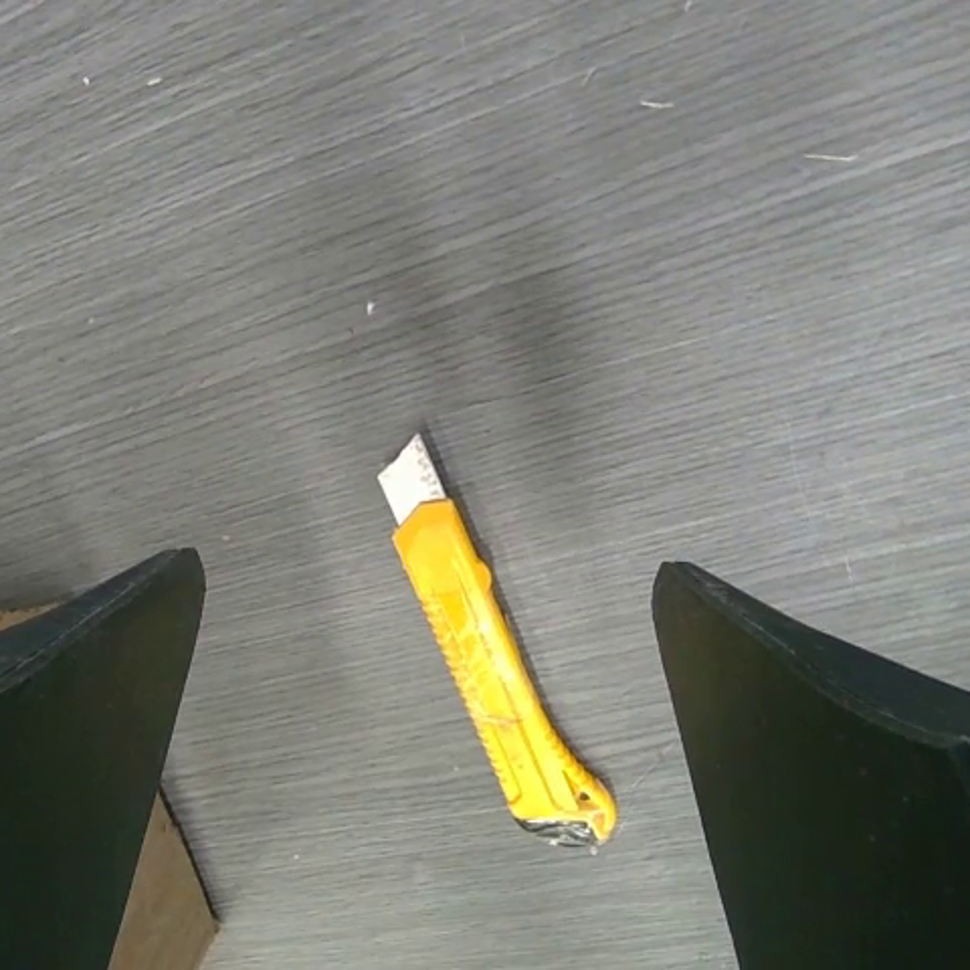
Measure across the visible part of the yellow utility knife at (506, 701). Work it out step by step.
Physical size ≈ 14.2 cm
Endpoints: (384, 469), (582, 844)
Size in pixels = sqrt((582 - 384)^2 + (844 - 469)^2) = 424 px
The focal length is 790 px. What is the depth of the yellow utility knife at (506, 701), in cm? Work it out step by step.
Distance = focal length * physical size / size in pixels = 790 * 14.2 / 424 = 26.5 cm
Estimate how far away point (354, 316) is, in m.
0.238
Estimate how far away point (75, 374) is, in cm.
26.0
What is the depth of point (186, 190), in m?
0.237
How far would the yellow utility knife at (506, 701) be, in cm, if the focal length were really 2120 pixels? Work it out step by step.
Distance = focal length * physical size / size in pixels = 2120 * 14.2 / 424 = 71.0 cm
